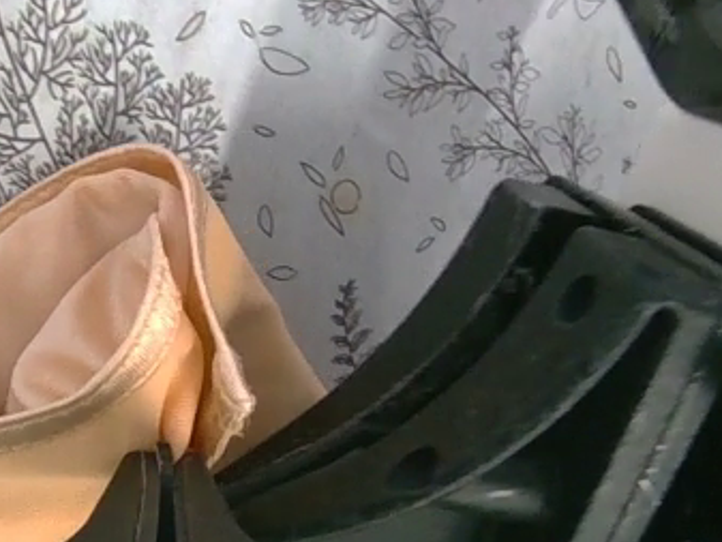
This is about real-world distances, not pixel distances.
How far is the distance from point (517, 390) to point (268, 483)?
0.147 ft

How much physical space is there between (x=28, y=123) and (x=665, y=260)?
10.8 centimetres

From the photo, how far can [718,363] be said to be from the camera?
4.99 inches

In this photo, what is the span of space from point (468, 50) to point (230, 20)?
5.7 centimetres

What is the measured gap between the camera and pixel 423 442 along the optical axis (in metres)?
0.137

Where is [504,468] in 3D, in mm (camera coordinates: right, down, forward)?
(19, 27, 132)

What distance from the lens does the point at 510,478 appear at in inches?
5.20

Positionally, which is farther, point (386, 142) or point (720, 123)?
point (386, 142)

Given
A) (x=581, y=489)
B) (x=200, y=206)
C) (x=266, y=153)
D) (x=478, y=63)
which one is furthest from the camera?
(x=478, y=63)

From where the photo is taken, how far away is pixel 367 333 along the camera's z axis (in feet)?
0.703

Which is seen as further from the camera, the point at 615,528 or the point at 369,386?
the point at 369,386

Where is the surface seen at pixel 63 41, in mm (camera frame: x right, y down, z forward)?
(-54, -42, 164)

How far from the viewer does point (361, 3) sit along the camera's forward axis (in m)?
0.196

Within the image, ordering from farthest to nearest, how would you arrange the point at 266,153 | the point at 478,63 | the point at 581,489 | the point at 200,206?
the point at 478,63 → the point at 266,153 → the point at 200,206 → the point at 581,489

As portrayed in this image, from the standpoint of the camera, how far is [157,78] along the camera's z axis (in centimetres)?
17.6

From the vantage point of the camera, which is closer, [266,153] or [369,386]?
[369,386]

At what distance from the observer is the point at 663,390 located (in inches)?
4.89

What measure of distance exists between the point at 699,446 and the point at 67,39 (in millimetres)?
123

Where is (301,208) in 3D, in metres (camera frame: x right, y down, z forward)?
(-0.013, -0.013, 0.198)

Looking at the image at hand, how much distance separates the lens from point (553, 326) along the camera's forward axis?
0.133 meters

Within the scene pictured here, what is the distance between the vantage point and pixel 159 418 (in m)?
0.141

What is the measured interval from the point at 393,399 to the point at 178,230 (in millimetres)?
45

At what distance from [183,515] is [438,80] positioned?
5.11 inches
